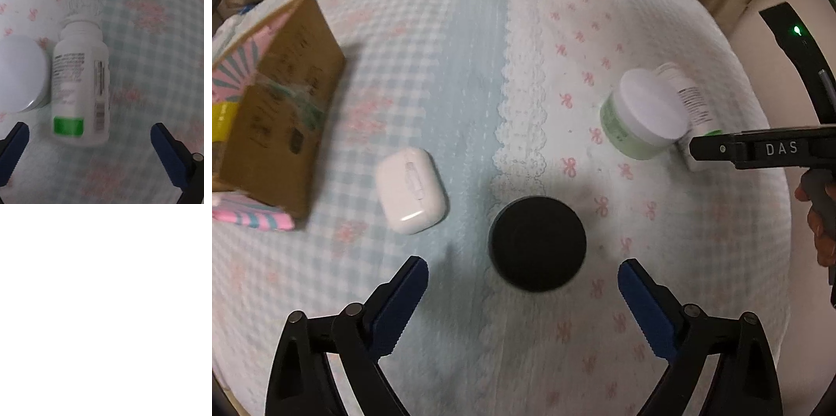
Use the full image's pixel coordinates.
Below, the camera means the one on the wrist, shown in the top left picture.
(1) depth of the white-lidded jar seen at (17, 73)
Reply in plain English.
Solution: Maybe 5 in.
(2) how wide the white pill bottle seen at (82, 86) is? Reply in plain English.
Solution: 2 in or so.
(3) Tell me the distance from the viewpoint to the white pill bottle seen at (82, 86). Reply in plain English.
Solution: Its depth is about 5 in.
